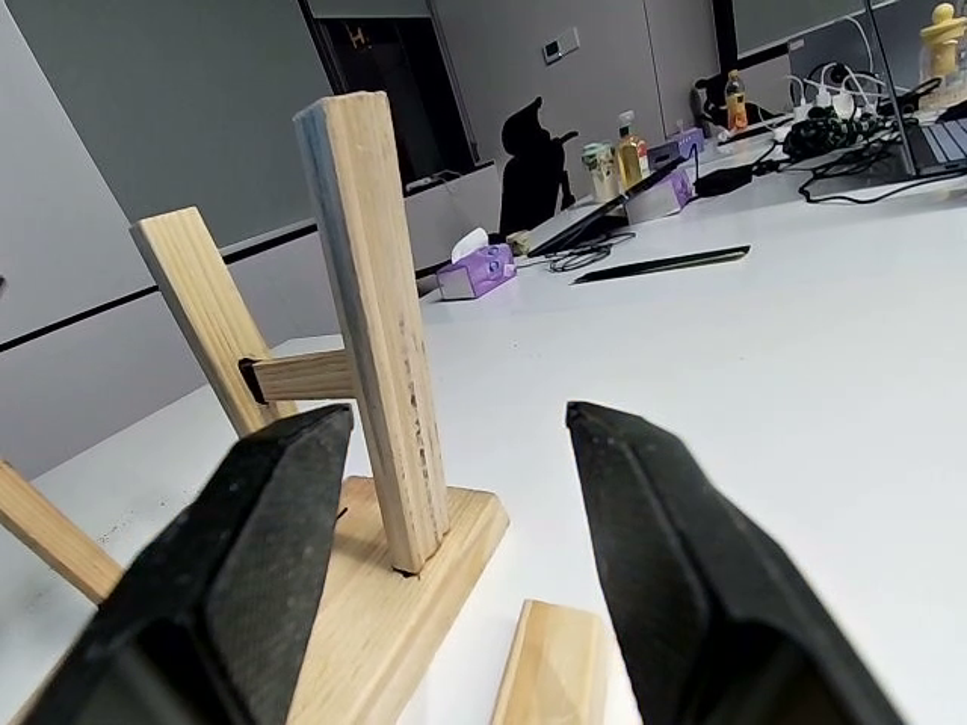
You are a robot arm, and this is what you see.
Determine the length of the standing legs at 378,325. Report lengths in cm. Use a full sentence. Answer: Based on the photo, the length of the standing legs at 378,325 is estimated at 20.8 centimetres.
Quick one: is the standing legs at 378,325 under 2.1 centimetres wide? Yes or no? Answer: no
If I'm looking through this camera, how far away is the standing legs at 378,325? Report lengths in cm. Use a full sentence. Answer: Measured from the camera, the standing legs at 378,325 are 18.5 centimetres away.
